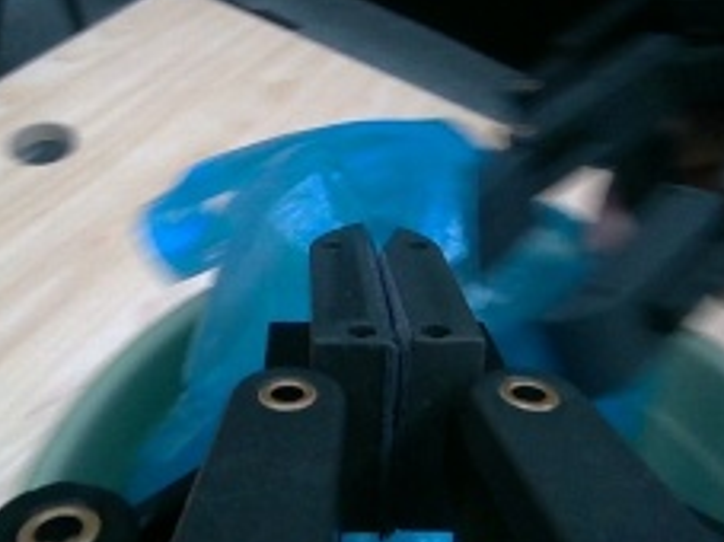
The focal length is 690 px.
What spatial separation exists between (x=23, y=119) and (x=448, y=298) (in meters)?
0.52

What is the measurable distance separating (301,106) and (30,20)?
1.31 m

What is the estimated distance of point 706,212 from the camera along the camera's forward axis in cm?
13.1

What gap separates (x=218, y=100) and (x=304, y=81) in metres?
0.08

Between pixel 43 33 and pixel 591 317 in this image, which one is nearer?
pixel 591 317

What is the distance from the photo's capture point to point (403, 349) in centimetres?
8.4

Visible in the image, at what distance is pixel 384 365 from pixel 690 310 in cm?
7.8

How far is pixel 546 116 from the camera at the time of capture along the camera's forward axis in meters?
0.18

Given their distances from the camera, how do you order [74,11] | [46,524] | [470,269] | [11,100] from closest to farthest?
[46,524], [470,269], [11,100], [74,11]

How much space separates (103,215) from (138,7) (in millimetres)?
273

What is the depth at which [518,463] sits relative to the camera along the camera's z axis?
0.211 ft

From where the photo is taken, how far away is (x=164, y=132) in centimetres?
53.1

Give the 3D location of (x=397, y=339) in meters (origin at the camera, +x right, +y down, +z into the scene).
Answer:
(0.004, 0.008, 0.085)

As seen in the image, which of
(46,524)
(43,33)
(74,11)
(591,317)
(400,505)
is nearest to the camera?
(46,524)

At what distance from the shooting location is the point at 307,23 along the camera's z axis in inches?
66.99

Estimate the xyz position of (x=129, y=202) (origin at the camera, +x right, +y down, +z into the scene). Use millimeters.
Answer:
(-166, -49, 478)

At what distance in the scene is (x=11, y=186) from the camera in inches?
18.61

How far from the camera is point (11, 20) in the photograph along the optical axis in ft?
5.08

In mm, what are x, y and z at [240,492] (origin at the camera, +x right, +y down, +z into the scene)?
(-11, 19, 60)

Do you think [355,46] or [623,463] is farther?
[355,46]

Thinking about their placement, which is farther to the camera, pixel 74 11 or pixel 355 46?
pixel 355 46

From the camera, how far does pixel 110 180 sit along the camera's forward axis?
489 mm

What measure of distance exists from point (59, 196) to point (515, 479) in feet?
1.56
